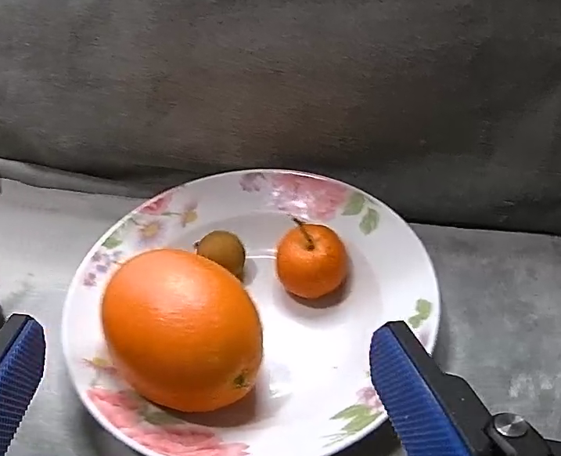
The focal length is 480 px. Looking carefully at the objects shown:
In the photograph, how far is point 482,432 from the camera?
3.13 inches

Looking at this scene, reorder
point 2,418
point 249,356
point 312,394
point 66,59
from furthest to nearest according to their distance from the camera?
point 66,59 → point 312,394 → point 249,356 → point 2,418

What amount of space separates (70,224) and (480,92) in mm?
273

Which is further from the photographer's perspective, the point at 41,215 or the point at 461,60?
the point at 41,215

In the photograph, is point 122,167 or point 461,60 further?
point 122,167

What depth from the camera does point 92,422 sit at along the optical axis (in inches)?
8.08

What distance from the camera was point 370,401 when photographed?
18.3cm

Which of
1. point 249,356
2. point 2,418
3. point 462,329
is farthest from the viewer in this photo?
point 462,329

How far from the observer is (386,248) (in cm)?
24.8

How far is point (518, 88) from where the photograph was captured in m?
0.225

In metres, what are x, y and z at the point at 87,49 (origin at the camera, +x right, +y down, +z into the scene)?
(-0.112, -0.105, 0.254)

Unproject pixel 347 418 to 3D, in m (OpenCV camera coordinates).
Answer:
(0.029, 0.075, 0.181)

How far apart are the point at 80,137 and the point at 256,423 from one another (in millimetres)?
224

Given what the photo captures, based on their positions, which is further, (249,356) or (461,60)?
(461,60)

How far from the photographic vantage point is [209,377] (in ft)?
0.570

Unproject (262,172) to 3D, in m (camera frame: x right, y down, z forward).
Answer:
(-0.011, -0.033, 0.288)

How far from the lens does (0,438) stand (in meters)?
0.079

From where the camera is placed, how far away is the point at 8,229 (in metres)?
0.312

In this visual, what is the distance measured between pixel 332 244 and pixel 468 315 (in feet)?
0.274

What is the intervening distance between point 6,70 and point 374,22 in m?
0.244

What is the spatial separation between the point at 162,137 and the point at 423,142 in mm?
156

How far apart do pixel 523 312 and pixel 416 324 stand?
0.078m

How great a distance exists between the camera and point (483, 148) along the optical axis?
0.831 ft
